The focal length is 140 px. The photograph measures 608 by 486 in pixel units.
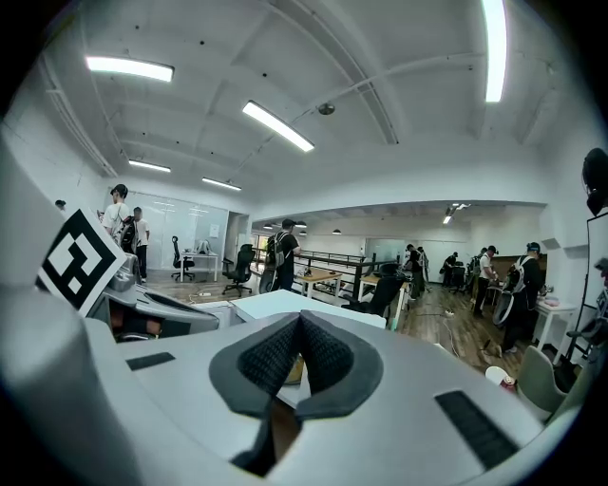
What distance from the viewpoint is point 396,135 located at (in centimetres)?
201.2

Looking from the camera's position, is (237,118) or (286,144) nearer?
(237,118)

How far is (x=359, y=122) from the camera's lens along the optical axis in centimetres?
204.3

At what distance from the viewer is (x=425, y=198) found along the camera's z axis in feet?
6.11

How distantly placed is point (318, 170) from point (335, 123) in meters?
1.29

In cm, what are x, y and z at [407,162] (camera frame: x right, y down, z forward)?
(185.9, -139.7, 204.8)

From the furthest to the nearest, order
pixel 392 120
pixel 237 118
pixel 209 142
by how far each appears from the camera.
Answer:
pixel 209 142 > pixel 237 118 > pixel 392 120

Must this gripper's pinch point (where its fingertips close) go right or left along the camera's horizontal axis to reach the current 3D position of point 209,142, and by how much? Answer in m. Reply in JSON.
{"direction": "left", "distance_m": 2.329}

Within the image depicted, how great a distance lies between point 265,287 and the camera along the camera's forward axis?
205.2 cm

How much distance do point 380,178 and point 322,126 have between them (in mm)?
1487

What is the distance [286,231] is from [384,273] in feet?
4.90

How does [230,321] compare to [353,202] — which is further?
[353,202]

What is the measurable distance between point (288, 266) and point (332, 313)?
5.578 feet

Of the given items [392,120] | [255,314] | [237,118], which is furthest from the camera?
[237,118]

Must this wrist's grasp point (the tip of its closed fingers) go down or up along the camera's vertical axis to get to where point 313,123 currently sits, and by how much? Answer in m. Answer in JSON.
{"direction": "up", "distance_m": 2.242}

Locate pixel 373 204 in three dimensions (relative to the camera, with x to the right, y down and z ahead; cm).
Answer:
(131.8, -67.5, 247.7)

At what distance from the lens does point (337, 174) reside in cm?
304.2

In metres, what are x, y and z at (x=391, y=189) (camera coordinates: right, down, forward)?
(1.593, -0.923, 2.256)

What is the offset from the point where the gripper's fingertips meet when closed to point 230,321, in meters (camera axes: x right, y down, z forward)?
(-0.231, 0.211, 0.295)

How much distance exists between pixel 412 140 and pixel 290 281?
3.31m

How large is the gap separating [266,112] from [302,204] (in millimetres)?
2453

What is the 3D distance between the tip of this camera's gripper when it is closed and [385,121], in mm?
2940

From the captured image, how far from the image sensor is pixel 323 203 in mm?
3276

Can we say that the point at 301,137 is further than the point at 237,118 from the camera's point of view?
No

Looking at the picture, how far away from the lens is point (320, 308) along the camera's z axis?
17.60 inches

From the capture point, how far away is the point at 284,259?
6.778ft

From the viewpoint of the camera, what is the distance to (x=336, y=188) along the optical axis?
3.05 metres
